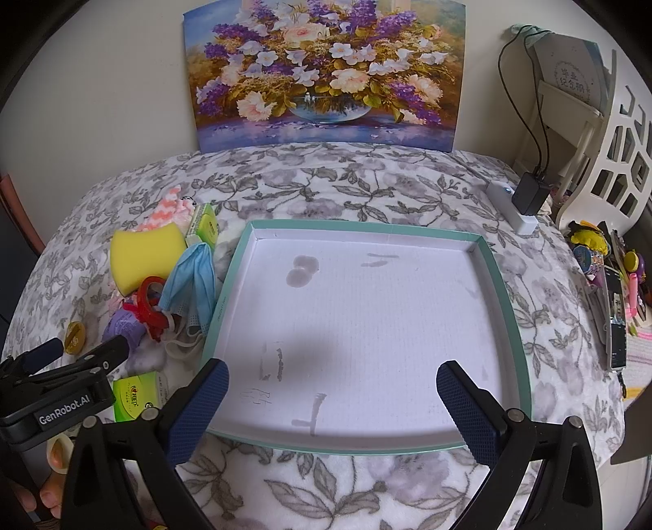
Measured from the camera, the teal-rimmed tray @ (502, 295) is 0.228 m away.
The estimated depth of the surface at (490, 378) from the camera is 0.198 m.
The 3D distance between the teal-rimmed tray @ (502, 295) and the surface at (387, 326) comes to 0.137 m.
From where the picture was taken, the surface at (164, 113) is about 0.422 m away.
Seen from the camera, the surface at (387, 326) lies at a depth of 0.234 m.
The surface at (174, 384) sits 0.198 m from the camera.
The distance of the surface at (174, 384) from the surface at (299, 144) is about 0.495 m.
